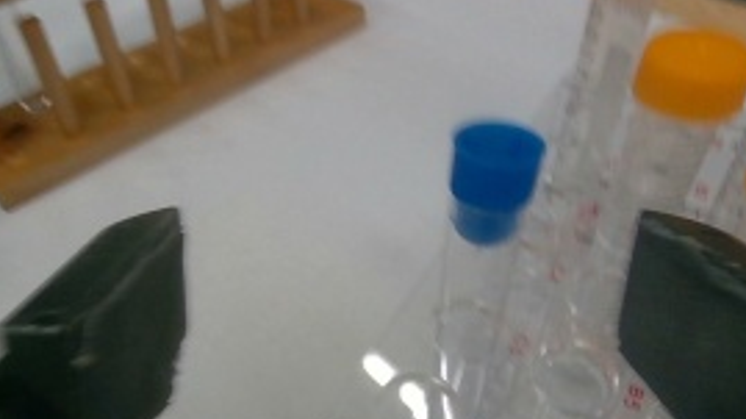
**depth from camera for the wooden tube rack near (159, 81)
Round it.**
~33 cm

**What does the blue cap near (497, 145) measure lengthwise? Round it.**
~2 cm

